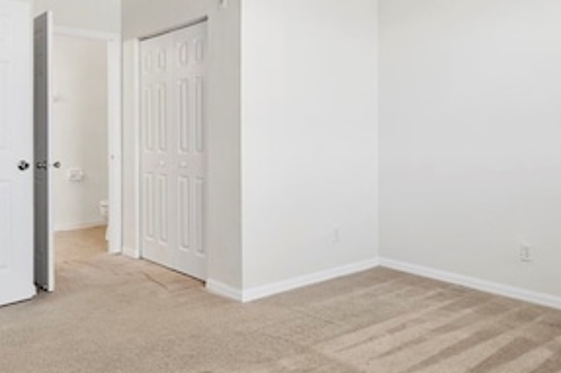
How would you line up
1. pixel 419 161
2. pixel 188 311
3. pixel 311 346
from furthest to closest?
pixel 419 161
pixel 188 311
pixel 311 346

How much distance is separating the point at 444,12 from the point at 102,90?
435cm

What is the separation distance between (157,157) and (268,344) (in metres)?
2.36

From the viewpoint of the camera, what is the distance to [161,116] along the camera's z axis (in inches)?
192

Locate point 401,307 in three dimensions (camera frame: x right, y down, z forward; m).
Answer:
(0.83, 0.82, 3.85)

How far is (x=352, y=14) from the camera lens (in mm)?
4559

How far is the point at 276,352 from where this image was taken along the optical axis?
10.2ft

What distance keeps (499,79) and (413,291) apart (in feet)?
5.61

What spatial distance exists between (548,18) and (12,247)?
4.08m

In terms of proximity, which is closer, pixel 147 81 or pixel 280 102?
pixel 280 102

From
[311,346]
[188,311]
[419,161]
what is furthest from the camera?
[419,161]

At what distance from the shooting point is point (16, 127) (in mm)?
3880

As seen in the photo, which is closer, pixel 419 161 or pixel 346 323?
pixel 346 323

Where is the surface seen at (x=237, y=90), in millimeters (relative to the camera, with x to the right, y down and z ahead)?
(-312, -699, 3924)

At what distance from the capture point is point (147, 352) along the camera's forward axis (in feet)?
10.2

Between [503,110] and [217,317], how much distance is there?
2.52 meters

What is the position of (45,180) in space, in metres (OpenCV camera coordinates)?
(-1.78, -0.06, 4.17)

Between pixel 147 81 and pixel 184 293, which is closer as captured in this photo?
pixel 184 293

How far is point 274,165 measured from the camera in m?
4.14

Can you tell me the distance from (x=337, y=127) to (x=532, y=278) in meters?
1.83

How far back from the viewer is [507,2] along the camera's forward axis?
3935 mm

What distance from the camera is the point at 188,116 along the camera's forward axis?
4.55m

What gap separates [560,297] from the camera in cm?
386
